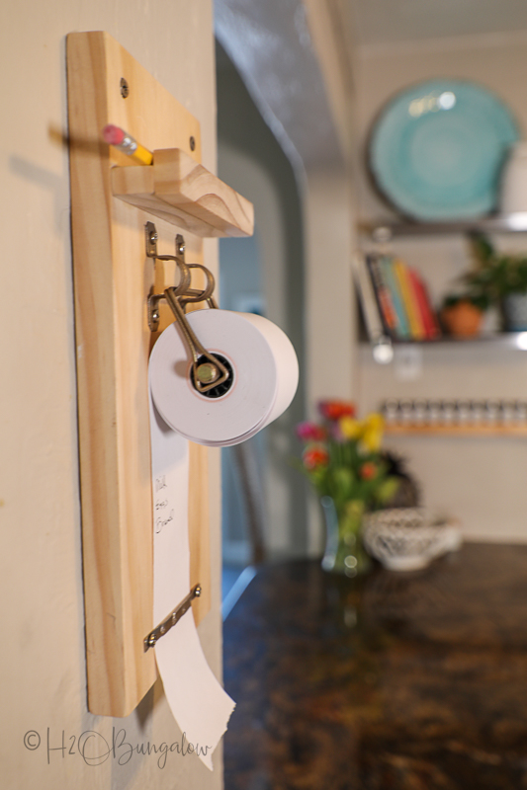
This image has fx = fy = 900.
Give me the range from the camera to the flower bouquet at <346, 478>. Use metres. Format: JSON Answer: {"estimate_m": 1.74}
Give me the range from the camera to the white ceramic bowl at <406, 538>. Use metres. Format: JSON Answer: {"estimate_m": 1.72}
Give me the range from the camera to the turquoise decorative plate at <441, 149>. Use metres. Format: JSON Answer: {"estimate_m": 1.96}
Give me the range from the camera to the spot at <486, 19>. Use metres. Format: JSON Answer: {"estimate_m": 1.90}
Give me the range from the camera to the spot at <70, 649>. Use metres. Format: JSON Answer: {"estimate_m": 0.79}
